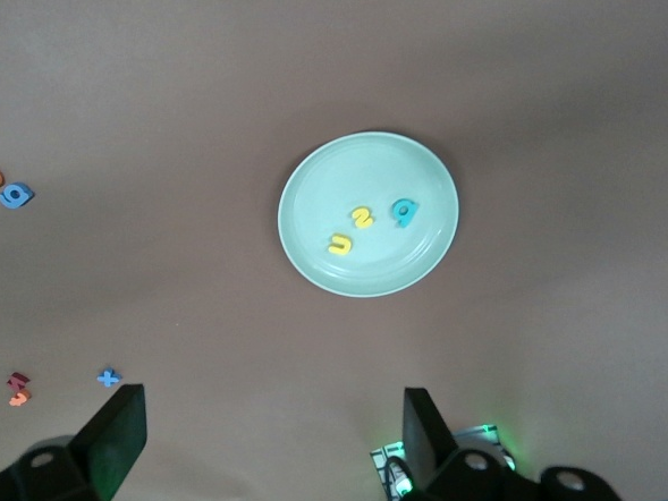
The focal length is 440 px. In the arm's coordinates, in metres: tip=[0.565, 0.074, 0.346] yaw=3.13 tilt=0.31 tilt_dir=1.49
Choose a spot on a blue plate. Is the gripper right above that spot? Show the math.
Blue plate: pixel (381, 172)
Where the gripper would land: (299, 167)
Gap right in the image ≈ 0.088 m
Gap up in the image ≈ -0.013 m
Image right, in the arm's axes = (cos(yaw), sin(yaw)) = (cos(3.13), sin(3.13)) = (-1.000, 0.012)
Image up, in the arm's axes = (-sin(yaw), cos(yaw)) = (-0.012, -1.000)
Move = gap right · image right + gap up · image up = 0.088 · (-1.000, 0.012) + (-0.013) · (-0.012, -1.000) = (-0.088, 0.014) m
Target = tip + move = (0.565, 0.074) + (-0.088, 0.014) = (0.477, 0.088) m
Length of the move = √((-0.088)² + 0.014²) = 0.089 m
Lined up (within 0.02 m)? 0.089 ≥ 0.02, so no
